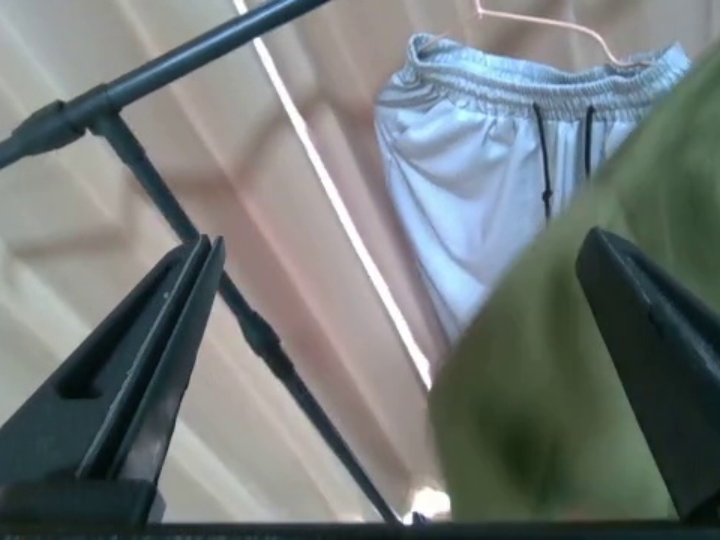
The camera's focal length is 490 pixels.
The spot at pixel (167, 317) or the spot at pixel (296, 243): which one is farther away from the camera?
spot at pixel (296, 243)
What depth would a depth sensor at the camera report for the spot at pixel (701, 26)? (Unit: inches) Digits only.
29
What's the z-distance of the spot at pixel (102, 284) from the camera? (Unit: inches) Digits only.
27
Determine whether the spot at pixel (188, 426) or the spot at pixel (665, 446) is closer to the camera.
spot at pixel (665, 446)
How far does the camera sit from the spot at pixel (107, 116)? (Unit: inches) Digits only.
17
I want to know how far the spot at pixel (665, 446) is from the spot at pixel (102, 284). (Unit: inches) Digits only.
28
